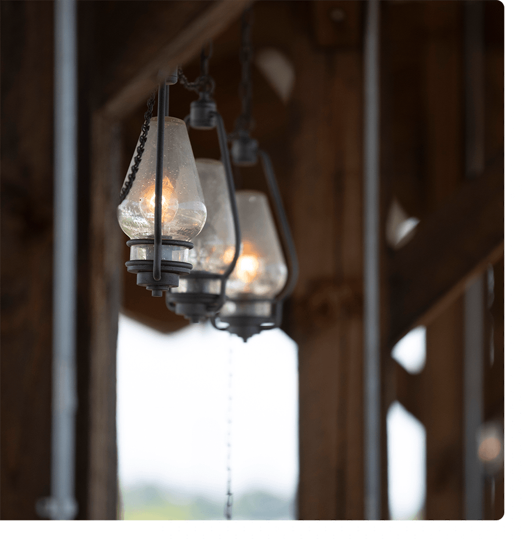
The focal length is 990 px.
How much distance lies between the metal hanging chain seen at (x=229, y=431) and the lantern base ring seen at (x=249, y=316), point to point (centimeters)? 29.1 cm
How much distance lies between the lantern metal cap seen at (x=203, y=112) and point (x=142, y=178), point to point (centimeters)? 38.0 cm
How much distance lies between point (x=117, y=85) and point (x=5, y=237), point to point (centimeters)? 50.5 cm
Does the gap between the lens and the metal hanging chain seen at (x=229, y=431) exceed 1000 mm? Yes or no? Yes
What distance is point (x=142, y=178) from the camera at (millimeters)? 1952 mm
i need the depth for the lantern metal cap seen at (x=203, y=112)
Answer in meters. 2.271 m
